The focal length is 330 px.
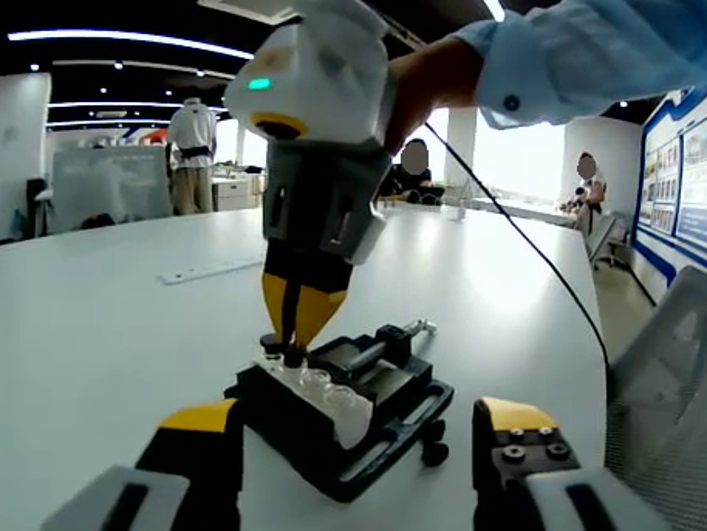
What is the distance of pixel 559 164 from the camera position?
163.04 inches

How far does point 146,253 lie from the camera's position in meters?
0.60

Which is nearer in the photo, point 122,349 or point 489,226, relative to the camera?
point 122,349

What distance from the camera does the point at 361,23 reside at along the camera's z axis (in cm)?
11.2

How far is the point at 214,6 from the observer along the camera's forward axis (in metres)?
2.10

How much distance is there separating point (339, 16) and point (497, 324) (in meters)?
0.41

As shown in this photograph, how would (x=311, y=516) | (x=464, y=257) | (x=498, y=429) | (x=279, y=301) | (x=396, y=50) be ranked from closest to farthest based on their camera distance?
(x=498, y=429) → (x=311, y=516) → (x=279, y=301) → (x=464, y=257) → (x=396, y=50)

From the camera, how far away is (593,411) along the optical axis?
22.5cm

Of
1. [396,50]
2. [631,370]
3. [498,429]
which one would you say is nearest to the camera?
[498,429]

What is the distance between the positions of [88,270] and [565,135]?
5.59 m

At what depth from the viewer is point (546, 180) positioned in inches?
169.08

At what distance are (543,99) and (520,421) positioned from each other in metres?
0.20

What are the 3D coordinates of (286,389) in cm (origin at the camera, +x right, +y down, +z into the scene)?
(-4.4, 8.2, 20.1)

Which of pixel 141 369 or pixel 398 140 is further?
pixel 141 369

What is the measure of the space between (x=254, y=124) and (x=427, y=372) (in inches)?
9.20

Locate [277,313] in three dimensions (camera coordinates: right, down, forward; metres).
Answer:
(-0.050, 0.032, 0.209)

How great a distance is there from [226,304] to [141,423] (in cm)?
23.7

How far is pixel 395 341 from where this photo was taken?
0.918ft

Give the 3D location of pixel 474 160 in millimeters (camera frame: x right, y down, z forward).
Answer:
(2031, -1776, 5041)

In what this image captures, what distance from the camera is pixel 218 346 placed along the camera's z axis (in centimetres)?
31.8

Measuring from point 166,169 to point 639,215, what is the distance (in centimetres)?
510.2

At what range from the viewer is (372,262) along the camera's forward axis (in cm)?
65.8
